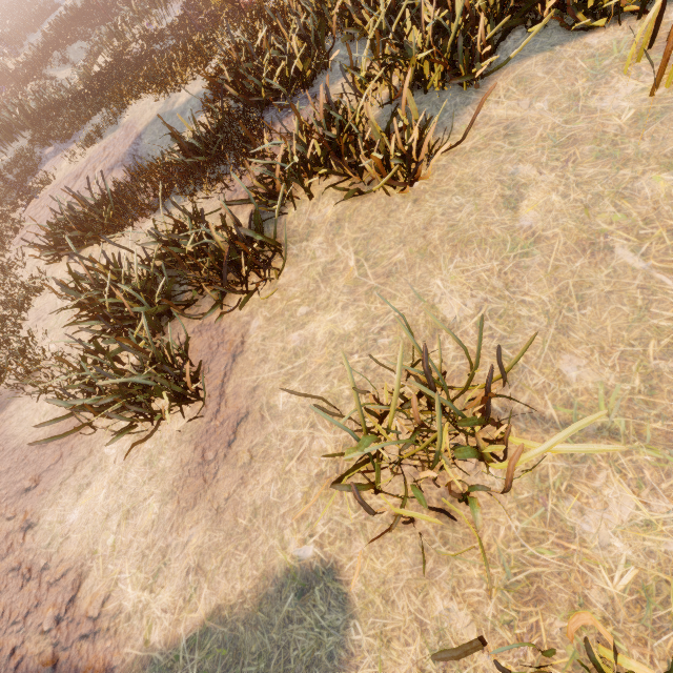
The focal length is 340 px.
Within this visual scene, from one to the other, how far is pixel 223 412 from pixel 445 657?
3.61m

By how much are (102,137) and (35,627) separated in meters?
14.3

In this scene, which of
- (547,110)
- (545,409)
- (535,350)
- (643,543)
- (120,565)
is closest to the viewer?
(643,543)

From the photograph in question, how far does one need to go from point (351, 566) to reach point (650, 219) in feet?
15.3

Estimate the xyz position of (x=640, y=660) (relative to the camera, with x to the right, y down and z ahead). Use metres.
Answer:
(2.06, 2.19, 2.27)

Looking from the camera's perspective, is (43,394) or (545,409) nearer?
(545,409)

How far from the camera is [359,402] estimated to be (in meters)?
3.19

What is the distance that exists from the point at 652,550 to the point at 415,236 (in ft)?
12.9

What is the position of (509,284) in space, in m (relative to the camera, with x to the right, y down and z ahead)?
(2.00, -0.60, 3.88)

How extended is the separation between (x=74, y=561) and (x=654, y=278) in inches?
289

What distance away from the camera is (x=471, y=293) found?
13.2ft

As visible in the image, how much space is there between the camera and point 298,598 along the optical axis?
10.5ft

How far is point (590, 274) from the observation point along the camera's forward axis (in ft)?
11.7

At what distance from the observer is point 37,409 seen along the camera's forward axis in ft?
20.6

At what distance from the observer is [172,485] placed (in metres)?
4.37

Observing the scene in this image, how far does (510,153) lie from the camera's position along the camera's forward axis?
15.1 feet

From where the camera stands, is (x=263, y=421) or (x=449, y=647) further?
(x=263, y=421)

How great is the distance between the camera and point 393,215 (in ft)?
16.5

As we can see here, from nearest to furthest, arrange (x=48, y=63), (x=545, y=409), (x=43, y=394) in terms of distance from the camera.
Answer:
(x=545, y=409), (x=43, y=394), (x=48, y=63)

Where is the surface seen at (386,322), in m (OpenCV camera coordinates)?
(0.64, -0.18, 4.32)

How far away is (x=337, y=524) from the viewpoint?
3408 millimetres

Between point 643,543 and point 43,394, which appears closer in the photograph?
point 643,543

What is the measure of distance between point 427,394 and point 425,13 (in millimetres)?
6305
